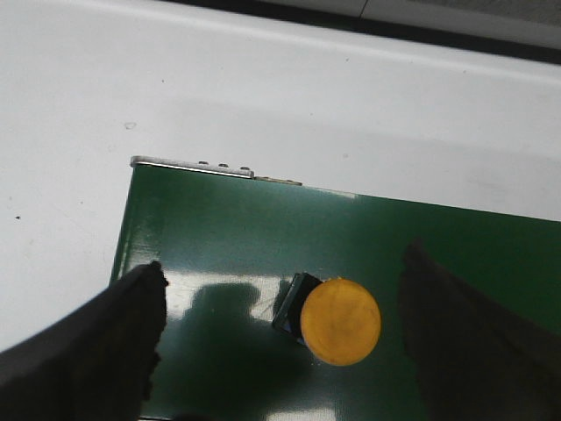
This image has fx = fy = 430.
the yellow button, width 35 mm
